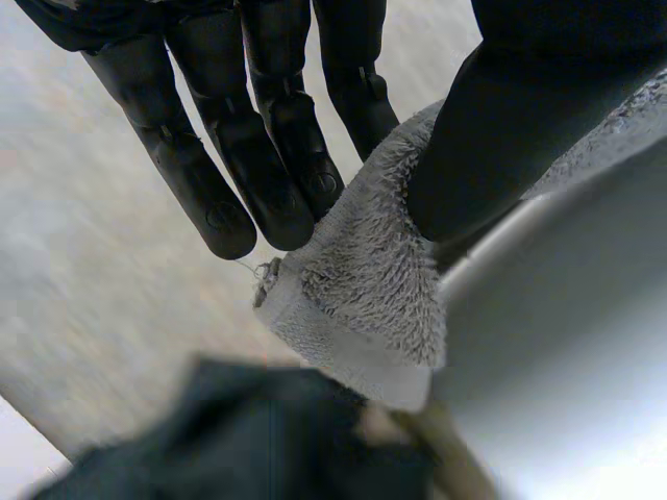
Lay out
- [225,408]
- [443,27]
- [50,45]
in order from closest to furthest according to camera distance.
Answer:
[225,408], [50,45], [443,27]

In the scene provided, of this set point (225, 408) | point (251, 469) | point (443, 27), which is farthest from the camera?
point (443, 27)

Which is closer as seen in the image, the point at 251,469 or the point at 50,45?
the point at 251,469

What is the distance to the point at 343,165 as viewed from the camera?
0.572 metres

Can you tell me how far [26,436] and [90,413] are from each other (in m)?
0.068

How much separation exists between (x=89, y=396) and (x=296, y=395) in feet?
1.412

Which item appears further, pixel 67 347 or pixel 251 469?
pixel 67 347

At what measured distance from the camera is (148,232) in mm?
510

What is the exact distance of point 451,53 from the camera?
600 mm

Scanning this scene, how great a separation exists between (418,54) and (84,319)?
1.873 feet

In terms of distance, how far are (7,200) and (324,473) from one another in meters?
0.490

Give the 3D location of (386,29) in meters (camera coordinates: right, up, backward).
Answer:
(0.072, 0.314, -0.570)

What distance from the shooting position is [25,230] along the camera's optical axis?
1.553 feet

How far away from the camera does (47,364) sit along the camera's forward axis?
49.3 centimetres

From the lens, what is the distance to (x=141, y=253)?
510 mm

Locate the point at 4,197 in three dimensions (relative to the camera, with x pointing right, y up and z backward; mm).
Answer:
(-378, 64, -465)

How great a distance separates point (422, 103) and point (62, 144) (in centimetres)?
47.3

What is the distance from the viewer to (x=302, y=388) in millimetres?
216

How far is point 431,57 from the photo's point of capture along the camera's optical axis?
59.2 centimetres

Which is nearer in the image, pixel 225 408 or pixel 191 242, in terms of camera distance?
pixel 225 408

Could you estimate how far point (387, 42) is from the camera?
57.2 centimetres

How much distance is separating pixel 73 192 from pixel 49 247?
7.2 cm

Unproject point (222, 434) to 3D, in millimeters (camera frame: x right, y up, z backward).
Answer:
(-48, -78, -174)
